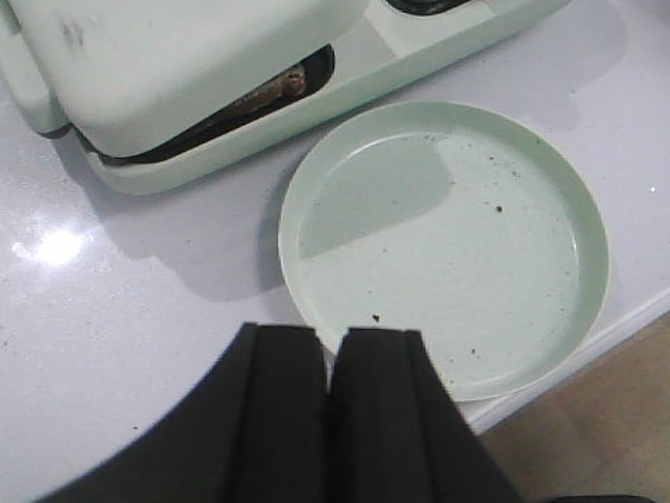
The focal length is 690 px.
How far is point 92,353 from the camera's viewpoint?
0.37m

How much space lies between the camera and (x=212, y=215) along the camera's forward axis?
410mm

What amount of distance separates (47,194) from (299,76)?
17.1 cm

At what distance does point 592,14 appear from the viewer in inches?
19.06

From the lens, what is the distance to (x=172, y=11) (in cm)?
32.5

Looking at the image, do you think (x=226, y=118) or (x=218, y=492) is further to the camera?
(x=226, y=118)

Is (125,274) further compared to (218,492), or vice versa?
(125,274)

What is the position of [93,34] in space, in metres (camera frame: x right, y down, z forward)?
(-0.116, -0.104, 0.327)

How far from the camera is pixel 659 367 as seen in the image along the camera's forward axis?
122.7cm

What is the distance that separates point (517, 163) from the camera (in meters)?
0.43

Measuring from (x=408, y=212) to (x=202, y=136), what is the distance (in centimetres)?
12.9

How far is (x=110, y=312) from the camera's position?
0.38 meters

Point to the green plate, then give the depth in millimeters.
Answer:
(444, 245), 402 millimeters

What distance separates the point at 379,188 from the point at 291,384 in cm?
32.3

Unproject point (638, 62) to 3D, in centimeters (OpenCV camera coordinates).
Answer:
(20.7, -12.9, 46.8)

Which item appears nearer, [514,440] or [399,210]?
[399,210]

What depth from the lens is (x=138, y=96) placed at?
31.7 cm

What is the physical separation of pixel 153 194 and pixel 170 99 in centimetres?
10.6
